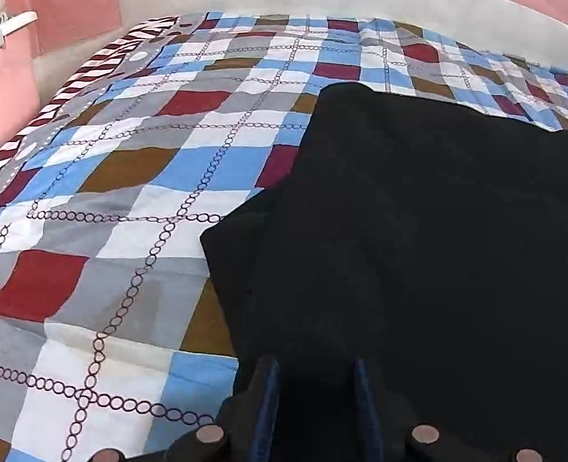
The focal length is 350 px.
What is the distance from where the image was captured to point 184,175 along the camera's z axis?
0.29 metres

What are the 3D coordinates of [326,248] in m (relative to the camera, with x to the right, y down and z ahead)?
(0.020, 0.008, 0.159)

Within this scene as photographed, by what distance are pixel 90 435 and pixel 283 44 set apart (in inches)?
24.12

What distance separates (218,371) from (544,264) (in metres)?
0.19

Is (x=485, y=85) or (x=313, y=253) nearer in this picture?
(x=313, y=253)

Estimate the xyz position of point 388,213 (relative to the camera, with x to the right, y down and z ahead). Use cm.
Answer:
(5.5, -1.0, 18.0)

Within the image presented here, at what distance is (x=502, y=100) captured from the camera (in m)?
0.51

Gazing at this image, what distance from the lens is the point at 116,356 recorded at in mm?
165

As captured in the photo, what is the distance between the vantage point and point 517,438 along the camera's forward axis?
4.23 inches

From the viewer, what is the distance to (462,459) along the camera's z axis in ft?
0.18

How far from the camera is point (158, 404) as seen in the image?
149mm

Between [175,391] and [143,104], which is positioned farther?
[143,104]

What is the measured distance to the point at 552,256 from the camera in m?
0.16

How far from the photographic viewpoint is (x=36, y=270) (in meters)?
0.21

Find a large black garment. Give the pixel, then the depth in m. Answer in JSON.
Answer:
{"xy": [490, 239], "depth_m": 0.171}

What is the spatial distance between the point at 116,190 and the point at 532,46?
1.00 meters

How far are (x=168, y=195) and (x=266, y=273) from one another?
0.508ft

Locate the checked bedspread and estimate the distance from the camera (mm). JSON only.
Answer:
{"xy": [104, 250], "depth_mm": 225}

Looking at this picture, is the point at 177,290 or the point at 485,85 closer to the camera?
the point at 177,290
